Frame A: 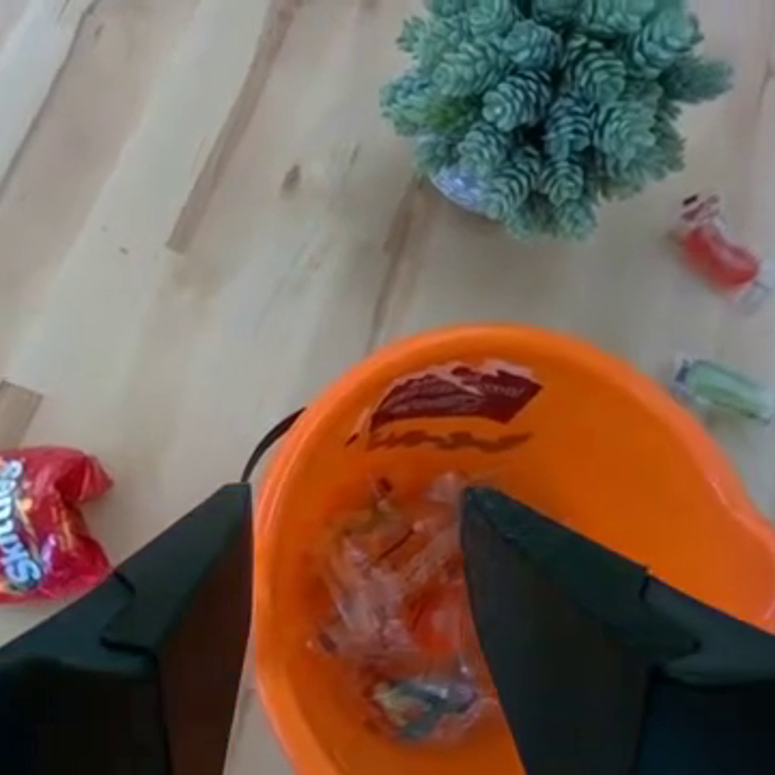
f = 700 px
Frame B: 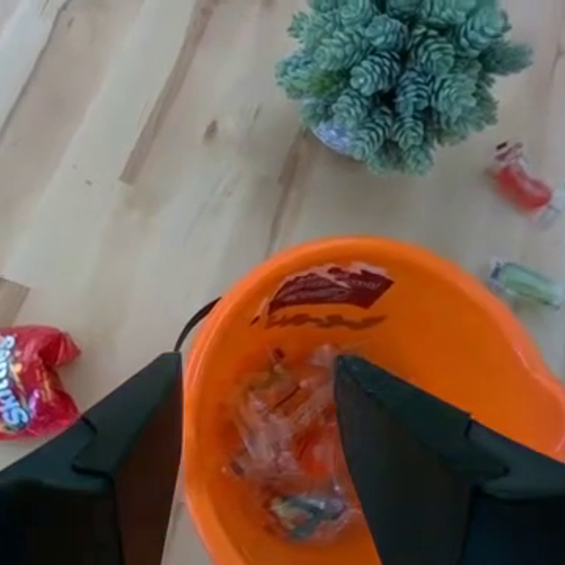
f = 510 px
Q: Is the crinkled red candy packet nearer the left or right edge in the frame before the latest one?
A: left
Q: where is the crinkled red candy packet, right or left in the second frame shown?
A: left
